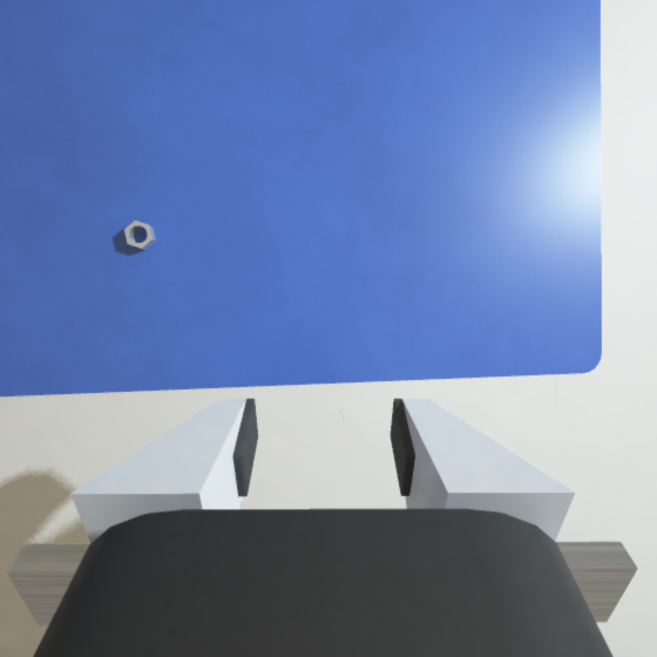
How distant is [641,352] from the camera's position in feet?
0.662

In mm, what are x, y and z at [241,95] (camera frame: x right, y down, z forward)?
(-36, -95, 179)

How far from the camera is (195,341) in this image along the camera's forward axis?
0.180 meters

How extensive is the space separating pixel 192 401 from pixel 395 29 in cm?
17.7

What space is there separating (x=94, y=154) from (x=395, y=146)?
12.2 cm

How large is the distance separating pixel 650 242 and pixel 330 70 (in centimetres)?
16.2

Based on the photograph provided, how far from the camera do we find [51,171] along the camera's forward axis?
172 millimetres

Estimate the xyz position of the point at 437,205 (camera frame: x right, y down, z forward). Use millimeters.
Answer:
(47, -53, 189)

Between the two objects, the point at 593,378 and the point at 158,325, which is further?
the point at 593,378

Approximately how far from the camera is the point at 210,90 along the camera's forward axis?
178mm

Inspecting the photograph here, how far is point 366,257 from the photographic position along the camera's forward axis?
187 mm

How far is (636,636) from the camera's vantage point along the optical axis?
0.206 metres

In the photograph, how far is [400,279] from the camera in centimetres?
18.8

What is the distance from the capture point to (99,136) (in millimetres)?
174

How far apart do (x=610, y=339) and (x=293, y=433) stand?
149 millimetres

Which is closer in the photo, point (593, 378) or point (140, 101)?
point (140, 101)

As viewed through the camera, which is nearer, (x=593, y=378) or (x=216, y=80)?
(x=216, y=80)
